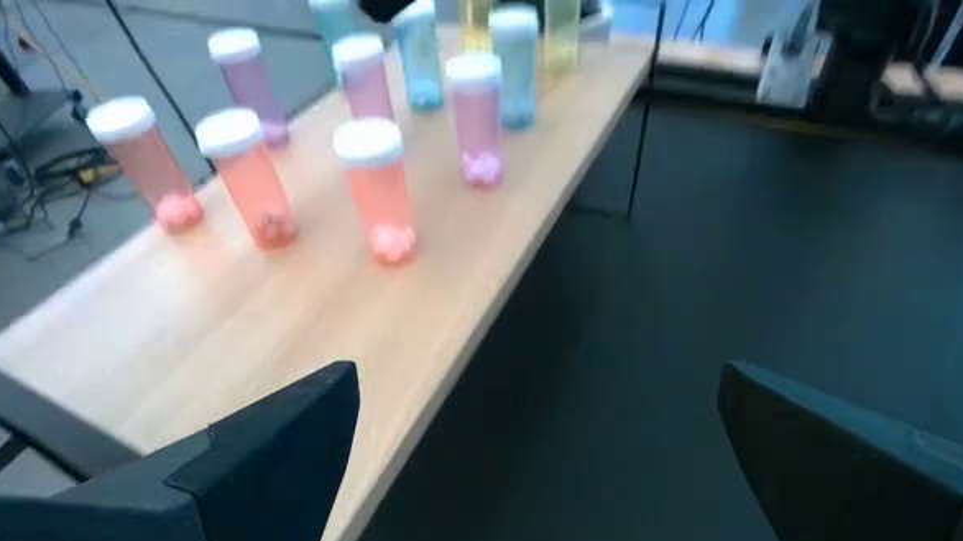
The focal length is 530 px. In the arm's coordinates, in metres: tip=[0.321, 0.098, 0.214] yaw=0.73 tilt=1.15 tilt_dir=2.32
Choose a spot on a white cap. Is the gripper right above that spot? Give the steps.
White cap: at (119, 120)
Spot straight below the gripper: below the picture
Gap right in the picture ≈ -0.178 m
Gap up in the picture ≈ 0.162 m
Picture right, in the arm's axes = (cos(yaw), sin(yaw)) = (cos(0.73), sin(0.73)) = (0.745, 0.667)
Picture up, in the arm's axes = (-sin(yaw), cos(yaw)) = (-0.667, 0.745)
Move = gap right * picture right + gap up * picture up = -0.178 * (0.745, 0.667) + 0.162 * (-0.667, 0.745) = (-0.241, 0.002) m
Goal = tip + move = (0.321, 0.098) + (-0.241, 0.002) = (0.080, 0.100) m
Distance to move = sqrt((-0.241)^2 + 0.002^2) = 0.241 m
Lined up (within 0.02 m)? 0.241 >= 0.02, so no
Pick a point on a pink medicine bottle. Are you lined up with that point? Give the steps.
Pink medicine bottle: at (368, 138)
Spot straight below the gripper: below the picture
Gap right in the picture ≈ -0.059 m
Gap up in the picture ≈ 0.131 m
Picture right, in the arm's axes = (cos(yaw), sin(yaw)) = (cos(0.73), sin(0.73)) = (0.745, 0.667)
Picture up, in the arm's axes = (-sin(yaw), cos(yaw)) = (-0.667, 0.745)
Move = gap right * picture right + gap up * picture up = -0.059 * (0.745, 0.667) + 0.131 * (-0.667, 0.745) = (-0.131, 0.058) m
Goal = tip + move = (0.321, 0.098) + (-0.131, 0.058) = (0.190, 0.156) m
Distance to move = sqrt((-0.131)^2 + 0.058^2) = 0.143 m
Lined up (within 0.02 m)? 0.143 >= 0.02, so no
